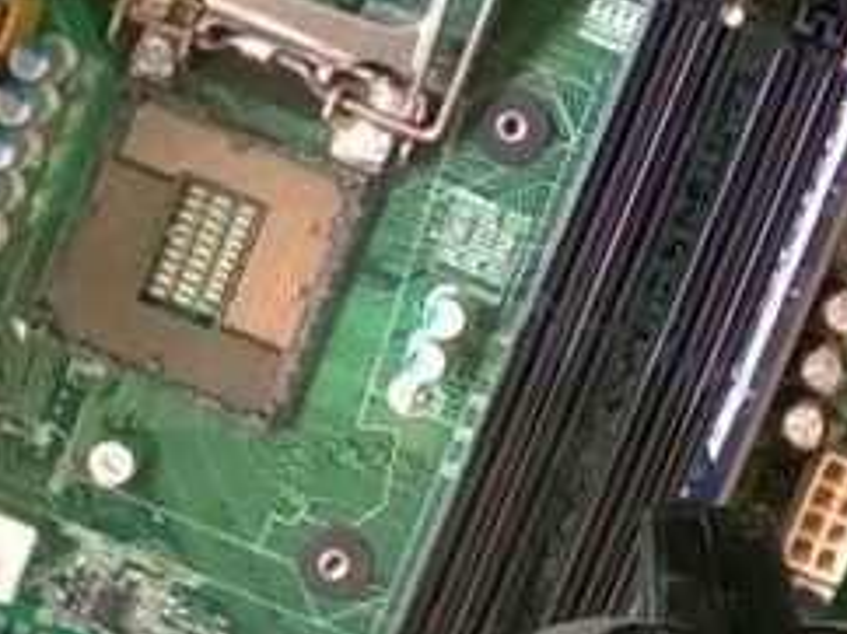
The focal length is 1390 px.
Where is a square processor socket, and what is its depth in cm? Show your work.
Location: (197, 271)
Endpoints: (84, 205), (319, 305)
Span in pixels = sqrt((319 - 84)**2 + (305 - 205)**2) = 255 px
Real span ~ 4.0 cm
Depth = focal length * real span / span in pixels = 1390 * 4.0 / 255 = 21.8 cm
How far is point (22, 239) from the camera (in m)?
0.216
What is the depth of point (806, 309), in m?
0.208
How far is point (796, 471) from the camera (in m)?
0.211
